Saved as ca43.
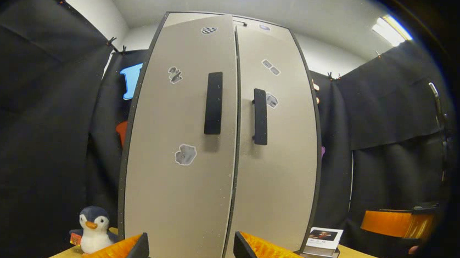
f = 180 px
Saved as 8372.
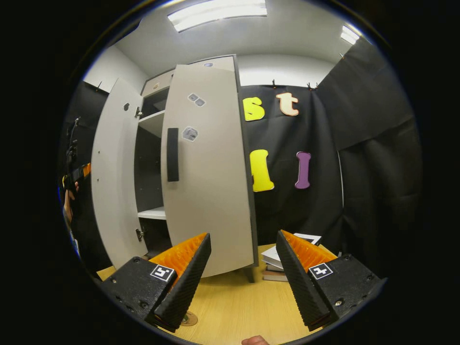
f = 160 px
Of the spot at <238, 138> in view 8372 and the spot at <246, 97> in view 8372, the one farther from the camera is the spot at <246, 97> in view 8372.
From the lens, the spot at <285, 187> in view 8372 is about 90.2 cm away.
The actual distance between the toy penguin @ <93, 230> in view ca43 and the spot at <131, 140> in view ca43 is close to 38.4 cm.
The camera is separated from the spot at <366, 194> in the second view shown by 66.0 cm.
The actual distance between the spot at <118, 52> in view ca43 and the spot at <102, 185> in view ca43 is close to 101.0 cm.
